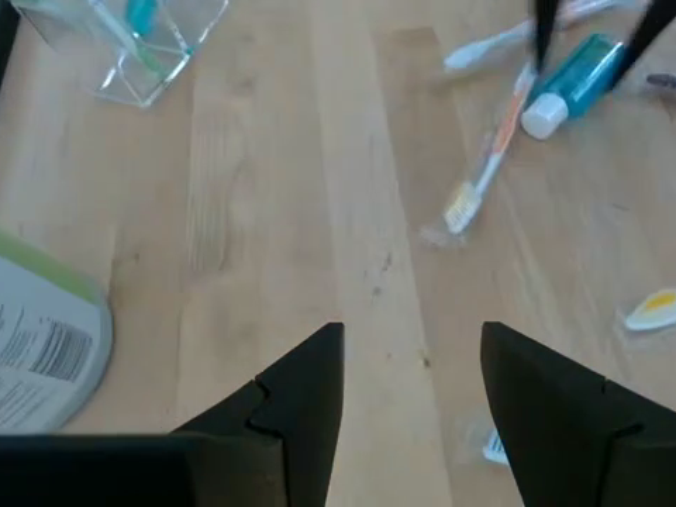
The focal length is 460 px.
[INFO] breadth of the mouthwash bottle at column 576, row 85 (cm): 3.3
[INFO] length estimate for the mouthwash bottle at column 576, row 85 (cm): 8.7
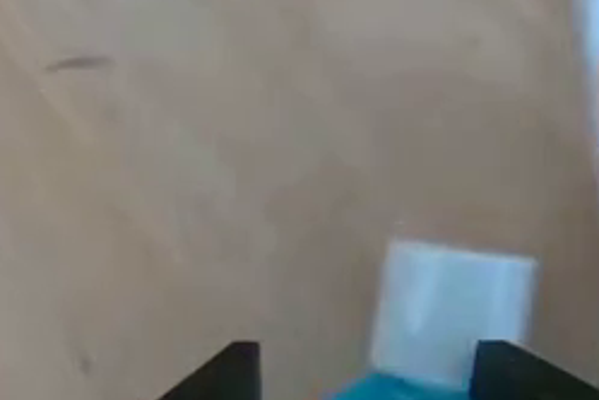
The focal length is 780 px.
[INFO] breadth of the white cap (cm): 2.2
